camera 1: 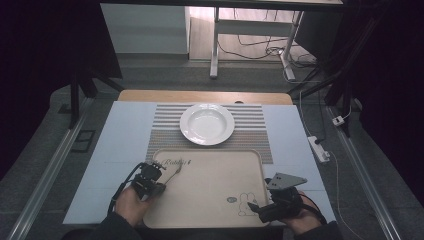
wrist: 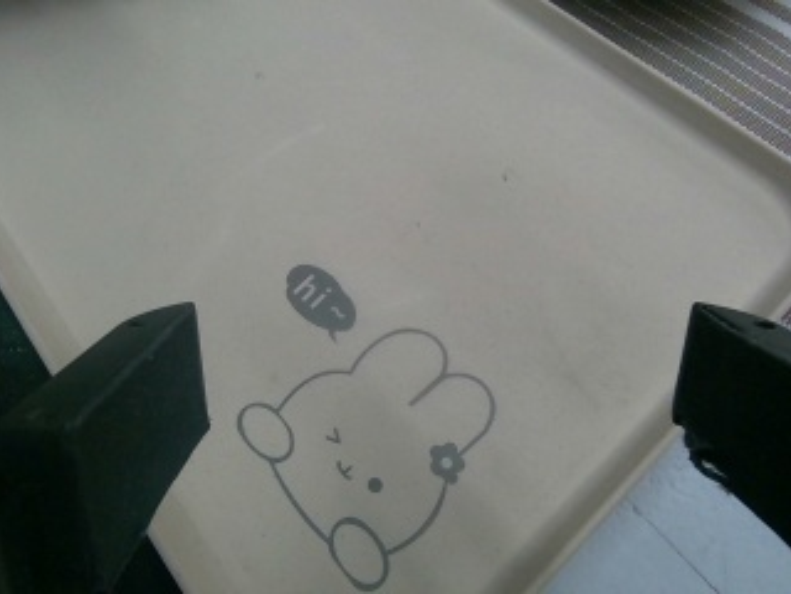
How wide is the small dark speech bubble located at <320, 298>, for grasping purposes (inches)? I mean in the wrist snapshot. 0.7
